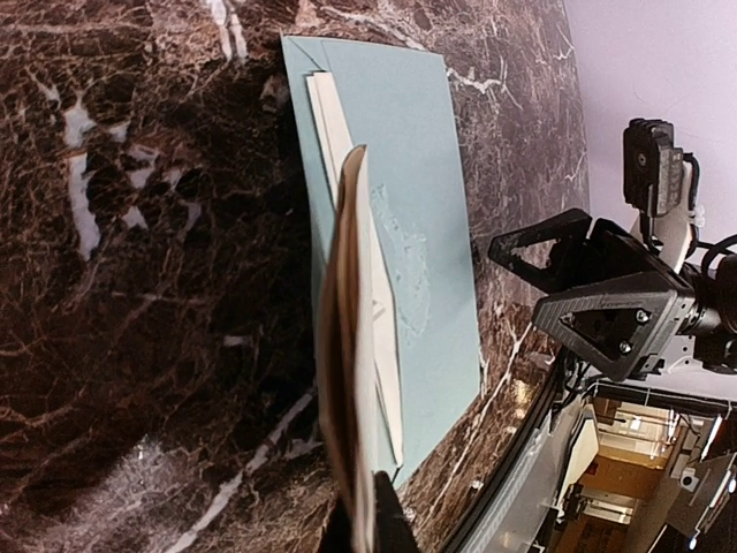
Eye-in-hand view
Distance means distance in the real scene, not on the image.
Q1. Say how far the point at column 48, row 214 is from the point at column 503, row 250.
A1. It's about 23.5 cm.

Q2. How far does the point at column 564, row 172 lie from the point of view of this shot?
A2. About 42.5 cm.

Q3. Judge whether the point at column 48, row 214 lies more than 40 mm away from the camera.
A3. yes

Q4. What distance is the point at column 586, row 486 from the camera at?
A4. About 334.6 cm from the camera.

